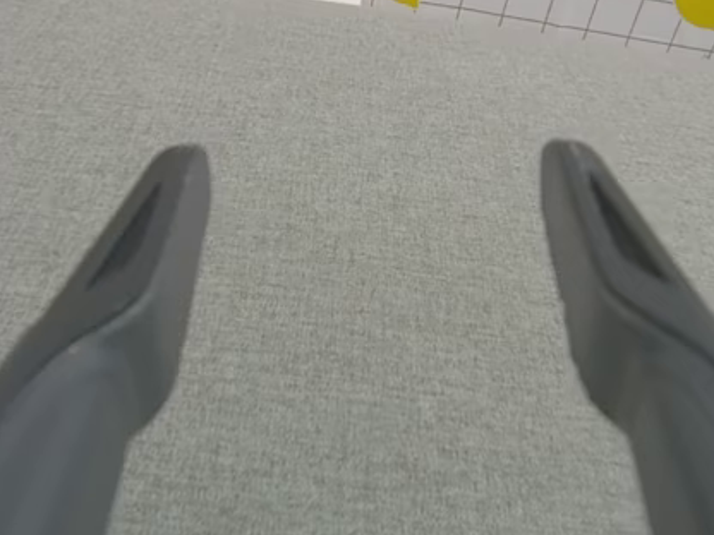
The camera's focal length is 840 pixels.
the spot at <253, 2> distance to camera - 39 cm.
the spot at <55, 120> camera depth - 28 cm.
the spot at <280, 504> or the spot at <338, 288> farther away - The spot at <338, 288>.
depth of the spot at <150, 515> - 19 cm.
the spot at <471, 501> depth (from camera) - 20 cm.
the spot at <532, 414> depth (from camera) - 22 cm.
